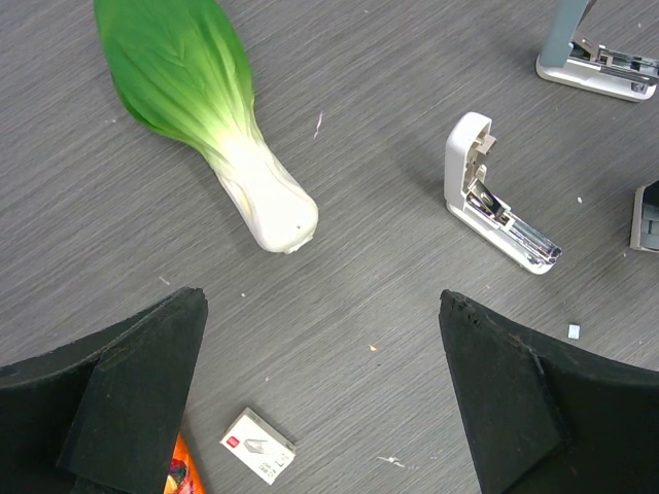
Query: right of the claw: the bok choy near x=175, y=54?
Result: nope
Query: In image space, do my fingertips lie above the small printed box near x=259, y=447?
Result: yep
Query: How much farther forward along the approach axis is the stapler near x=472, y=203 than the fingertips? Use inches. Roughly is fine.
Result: around 6 in
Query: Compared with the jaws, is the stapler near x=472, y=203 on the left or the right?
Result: right
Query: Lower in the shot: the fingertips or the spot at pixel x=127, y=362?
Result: the spot at pixel x=127, y=362
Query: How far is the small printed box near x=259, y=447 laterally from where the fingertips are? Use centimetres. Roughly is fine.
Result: 5 cm left
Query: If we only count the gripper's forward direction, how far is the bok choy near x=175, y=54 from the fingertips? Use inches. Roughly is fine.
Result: around 8 in
